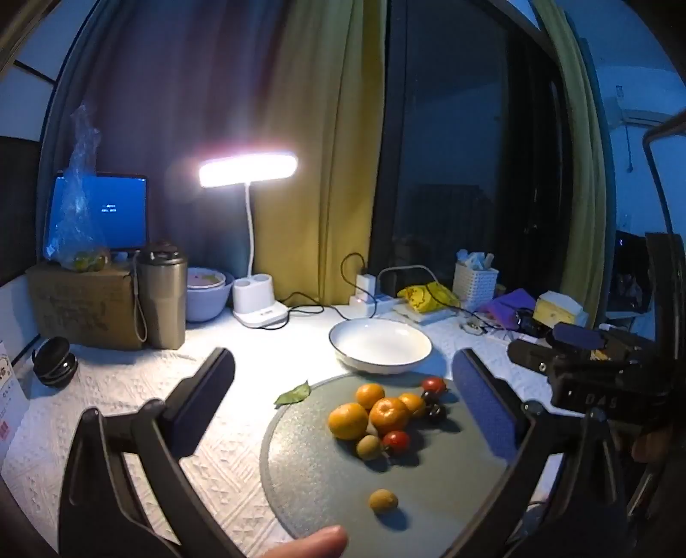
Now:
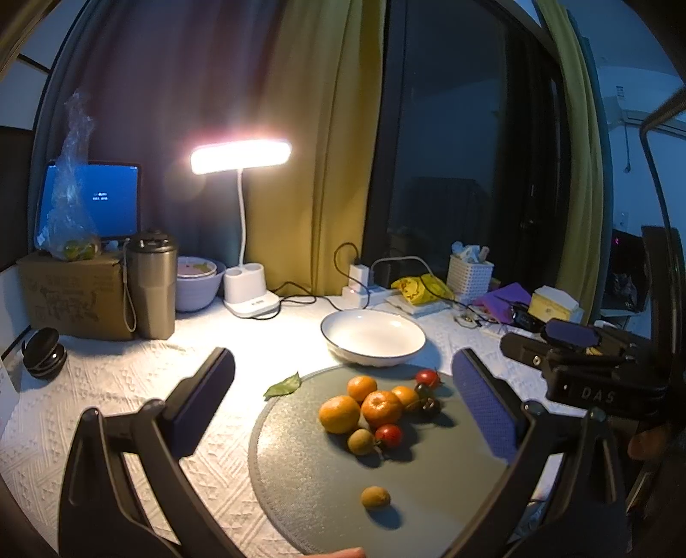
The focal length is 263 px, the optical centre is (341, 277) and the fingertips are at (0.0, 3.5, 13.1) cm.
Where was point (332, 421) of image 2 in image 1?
[341, 427]
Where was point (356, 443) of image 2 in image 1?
[364, 448]
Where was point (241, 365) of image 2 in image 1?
[251, 374]
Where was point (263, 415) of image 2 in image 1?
[274, 422]
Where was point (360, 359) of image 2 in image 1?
[368, 368]
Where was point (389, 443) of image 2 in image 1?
[396, 448]
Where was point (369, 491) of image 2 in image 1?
[377, 495]
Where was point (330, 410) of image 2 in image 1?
[339, 417]
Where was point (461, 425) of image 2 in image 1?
[466, 430]
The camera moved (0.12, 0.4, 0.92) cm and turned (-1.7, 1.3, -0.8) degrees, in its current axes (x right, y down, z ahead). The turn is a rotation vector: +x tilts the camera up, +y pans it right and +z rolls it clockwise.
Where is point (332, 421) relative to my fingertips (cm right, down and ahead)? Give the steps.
In image 1: (341, 427)
Lens distortion: too large to triangulate
Estimated depth ~ 23.6 cm
Right of the camera ~ -0.9 cm
Down from the camera ~ 14.5 cm
From the fingertips = (right, down, depth) - fingertips = (-0.9, 14.5, 23.6) - (0.0, 3.5, 13.1) = (-0.9, 11.0, 10.5) cm
Would closing now pinch that exact spot? no
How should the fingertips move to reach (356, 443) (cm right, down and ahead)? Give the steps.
In image 1: (364, 448)
Lens distortion: too large to triangulate
Estimated depth ~ 21.7 cm
Right of the camera ~ 1.5 cm
Down from the camera ~ 16.0 cm
From the fingertips = (right, down, depth) - fingertips = (1.5, 16.0, 21.7) - (0.0, 3.5, 13.1) = (1.5, 12.5, 8.6) cm
Would closing now pinch that exact spot? no
